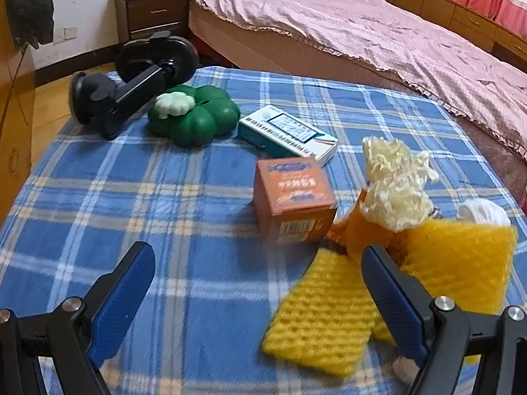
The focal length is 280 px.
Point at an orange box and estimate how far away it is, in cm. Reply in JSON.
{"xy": [294, 203], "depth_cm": 17.0}
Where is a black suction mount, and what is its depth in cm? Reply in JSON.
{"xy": [154, 64], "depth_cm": 31.4}
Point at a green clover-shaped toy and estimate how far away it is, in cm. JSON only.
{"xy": [190, 116], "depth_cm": 25.8}
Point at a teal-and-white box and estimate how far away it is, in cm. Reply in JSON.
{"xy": [271, 130], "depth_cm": 26.5}
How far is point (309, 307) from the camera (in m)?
0.151
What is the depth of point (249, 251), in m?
0.191
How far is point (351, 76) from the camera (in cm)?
86.6
